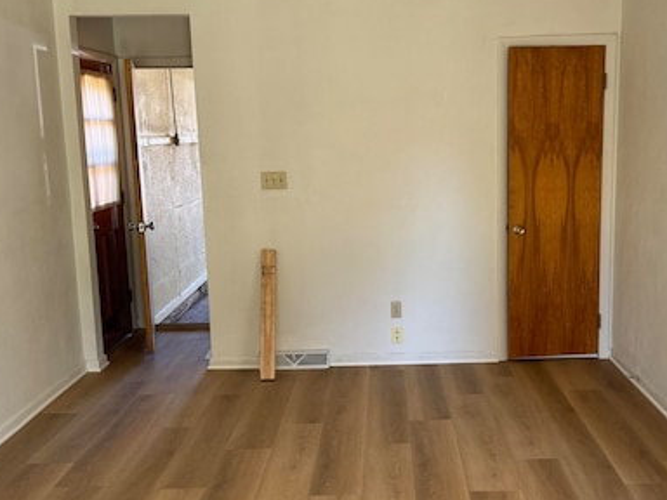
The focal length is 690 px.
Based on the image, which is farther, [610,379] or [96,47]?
[96,47]

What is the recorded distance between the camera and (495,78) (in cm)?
412

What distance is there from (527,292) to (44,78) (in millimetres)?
3136

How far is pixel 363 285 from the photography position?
4.37 meters

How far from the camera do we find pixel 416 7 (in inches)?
161

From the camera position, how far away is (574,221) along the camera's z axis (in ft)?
13.8

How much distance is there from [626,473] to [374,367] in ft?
6.07

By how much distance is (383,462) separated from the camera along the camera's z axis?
3.12 m

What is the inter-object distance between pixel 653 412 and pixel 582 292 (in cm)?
100

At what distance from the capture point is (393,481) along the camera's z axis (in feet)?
9.64

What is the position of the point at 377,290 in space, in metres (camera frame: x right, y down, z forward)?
(0.29, 0.26, 4.37)

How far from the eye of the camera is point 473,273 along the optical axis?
432 cm

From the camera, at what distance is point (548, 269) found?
13.9 feet

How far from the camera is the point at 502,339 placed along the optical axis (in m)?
4.38

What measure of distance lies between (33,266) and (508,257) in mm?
2761

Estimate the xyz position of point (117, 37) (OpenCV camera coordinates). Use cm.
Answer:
(-153, -152, 503)

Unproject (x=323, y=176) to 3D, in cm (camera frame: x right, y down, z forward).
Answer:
(-5, -46, 428)

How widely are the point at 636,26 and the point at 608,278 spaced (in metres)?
1.53

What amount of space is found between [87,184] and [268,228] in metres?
1.16
